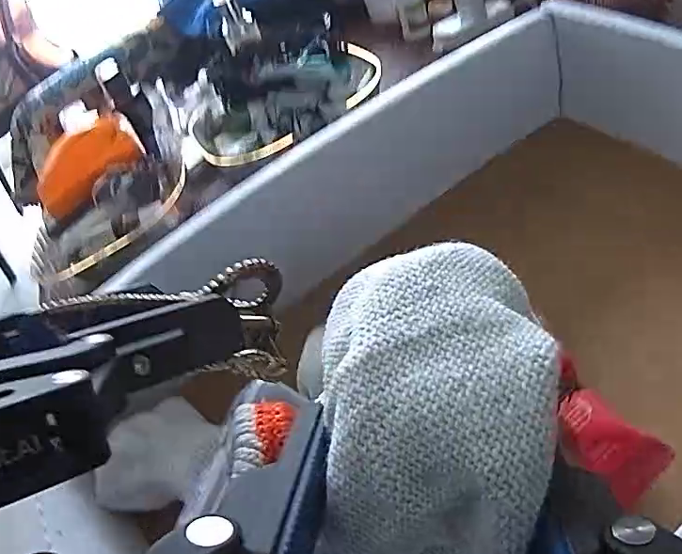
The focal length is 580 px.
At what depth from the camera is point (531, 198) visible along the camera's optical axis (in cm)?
39.2

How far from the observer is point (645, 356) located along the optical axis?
27.7 cm

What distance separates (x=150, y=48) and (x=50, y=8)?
1.880 metres

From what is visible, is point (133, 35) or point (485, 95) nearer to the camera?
point (485, 95)

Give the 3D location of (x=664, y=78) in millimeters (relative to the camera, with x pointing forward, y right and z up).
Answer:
(341, 222, 140)

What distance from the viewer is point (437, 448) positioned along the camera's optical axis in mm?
89

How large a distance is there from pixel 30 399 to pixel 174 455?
0.219 metres

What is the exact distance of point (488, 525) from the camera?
86 millimetres

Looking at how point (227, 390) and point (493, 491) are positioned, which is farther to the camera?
point (227, 390)

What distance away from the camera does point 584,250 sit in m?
0.342

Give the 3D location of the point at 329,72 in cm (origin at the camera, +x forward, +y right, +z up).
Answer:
(65.5, -1.7, 24.0)

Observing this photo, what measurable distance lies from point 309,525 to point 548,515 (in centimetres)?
3.8

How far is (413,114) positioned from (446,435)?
334mm

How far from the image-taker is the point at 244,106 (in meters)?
0.680

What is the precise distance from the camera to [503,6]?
758 mm

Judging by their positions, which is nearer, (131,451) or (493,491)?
(493,491)

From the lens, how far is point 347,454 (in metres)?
0.093
